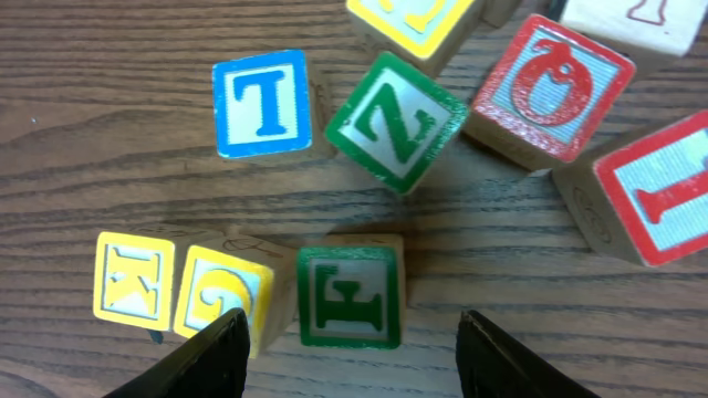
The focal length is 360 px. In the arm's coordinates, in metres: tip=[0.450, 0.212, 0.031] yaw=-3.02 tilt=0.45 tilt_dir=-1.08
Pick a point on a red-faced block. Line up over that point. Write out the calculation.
Red-faced block: at (556, 82)
Where the gripper would land: (354, 320)
Gap right in the picture ≈ 0.052 m
Gap up in the picture ≈ 0.064 m
Picture right, in the arm's axes = (cos(yaw), sin(yaw)) = (cos(-3.02), sin(-3.02)) = (-0.993, -0.121)
Picture up, in the arm's axes = (-sin(yaw), cos(yaw)) = (0.121, -0.993)
Move = gap right · picture right + gap up · picture up = 0.052 · (-0.993, -0.121) + 0.064 · (0.121, -0.993) = (-0.044, -0.070) m
New position = tip + move = (0.450, 0.212) + (-0.044, -0.070) = (0.406, 0.142) m
Length of the move = √((-0.044)² + (-0.070)²) = 0.083 m
Lined up to begin with (within 0.02 m)? 0.083 ≥ 0.02, so no
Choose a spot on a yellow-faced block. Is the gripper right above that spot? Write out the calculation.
Yellow-faced block: at (239, 270)
Where the gripper would land: (354, 320)
Gap right in the picture ≈ -0.036 m
Gap up in the picture ≈ 0.012 m
Picture right, in the arm's axes = (cos(yaw), sin(yaw)) = (cos(-3.02), sin(-3.02)) = (-0.993, -0.121)
Picture up, in the arm's axes = (-sin(yaw), cos(yaw)) = (0.121, -0.993)
Move = gap right · picture right + gap up · picture up = -0.036 · (-0.993, -0.121) + 0.012 · (0.121, -0.993) = (0.037, -0.008) m
New position = tip + move = (0.450, 0.212) + (0.037, -0.008) = (0.487, 0.204) m
Length of the move = √(0.037² + (-0.008)²) = 0.038 m
Lined up (within 0.02 m)? 0.038 ≥ 0.02, so no
